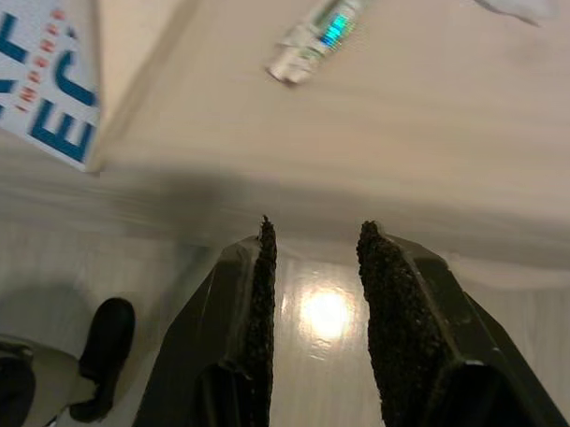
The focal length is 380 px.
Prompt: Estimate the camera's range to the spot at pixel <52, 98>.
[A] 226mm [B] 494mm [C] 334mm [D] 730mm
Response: A

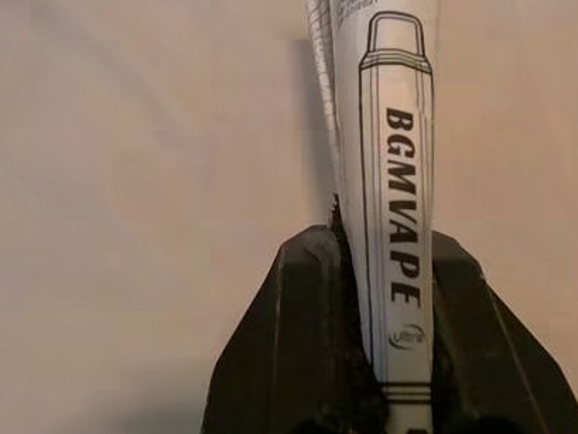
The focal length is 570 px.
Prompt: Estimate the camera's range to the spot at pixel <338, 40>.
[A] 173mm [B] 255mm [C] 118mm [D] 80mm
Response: D

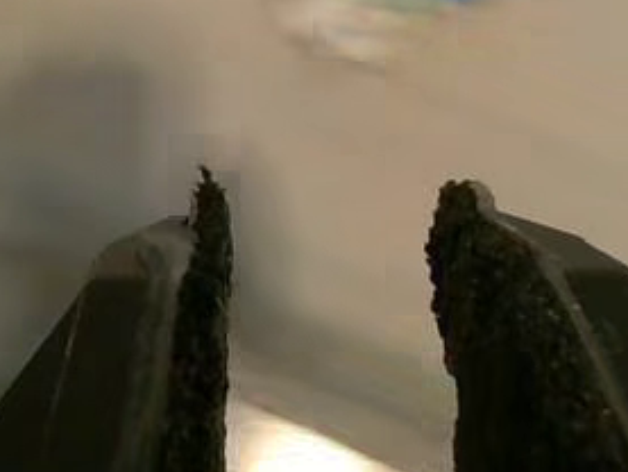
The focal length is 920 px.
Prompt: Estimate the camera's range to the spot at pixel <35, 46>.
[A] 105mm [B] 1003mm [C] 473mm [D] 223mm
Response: D

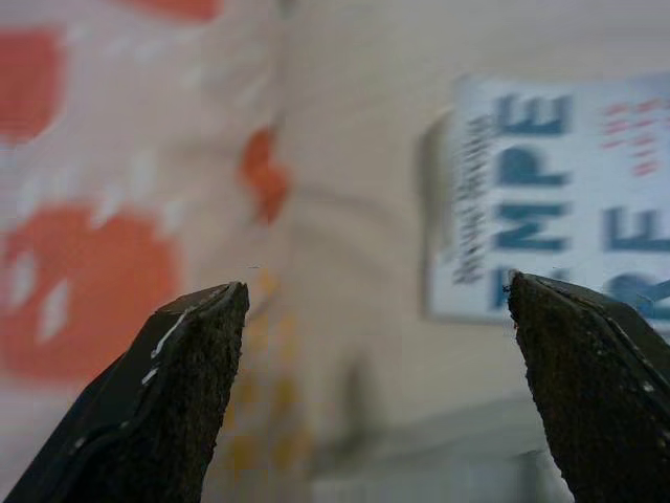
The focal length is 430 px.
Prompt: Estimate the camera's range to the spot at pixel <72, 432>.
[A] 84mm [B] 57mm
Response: B

